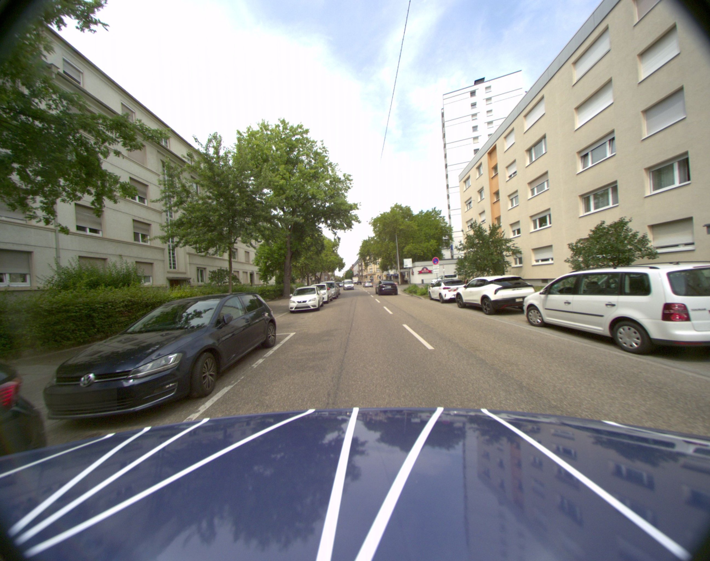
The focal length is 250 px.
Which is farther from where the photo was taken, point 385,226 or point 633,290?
point 385,226

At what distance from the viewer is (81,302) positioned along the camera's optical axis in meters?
7.62

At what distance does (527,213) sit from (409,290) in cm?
1202

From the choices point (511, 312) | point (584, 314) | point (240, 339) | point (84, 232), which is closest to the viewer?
point (240, 339)

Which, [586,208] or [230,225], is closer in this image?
[230,225]

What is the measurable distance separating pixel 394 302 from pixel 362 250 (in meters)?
49.4

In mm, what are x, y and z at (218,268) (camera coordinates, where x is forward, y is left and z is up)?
(28257, 15595, 1626)

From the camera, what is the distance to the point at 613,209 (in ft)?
44.8

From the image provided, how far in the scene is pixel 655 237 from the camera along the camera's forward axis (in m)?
11.9

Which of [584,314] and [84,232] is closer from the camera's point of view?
[584,314]

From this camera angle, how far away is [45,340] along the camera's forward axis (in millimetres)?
6424

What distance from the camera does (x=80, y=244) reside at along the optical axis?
14.2 metres

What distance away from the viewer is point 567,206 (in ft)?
55.2

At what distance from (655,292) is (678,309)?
36 centimetres

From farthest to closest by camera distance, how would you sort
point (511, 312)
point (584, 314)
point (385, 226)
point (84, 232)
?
point (385, 226) → point (84, 232) → point (511, 312) → point (584, 314)

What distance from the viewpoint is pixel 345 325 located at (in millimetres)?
9330

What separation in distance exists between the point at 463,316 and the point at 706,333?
6091mm

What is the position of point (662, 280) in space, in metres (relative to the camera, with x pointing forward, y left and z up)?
(4.23, -5.19, 0.05)

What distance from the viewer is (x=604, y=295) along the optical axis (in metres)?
5.61

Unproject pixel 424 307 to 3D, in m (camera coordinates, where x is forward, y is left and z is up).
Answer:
(12.95, -3.53, -1.25)

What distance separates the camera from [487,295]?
10069 mm

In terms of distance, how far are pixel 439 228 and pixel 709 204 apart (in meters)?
46.4

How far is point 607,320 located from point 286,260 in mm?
24124
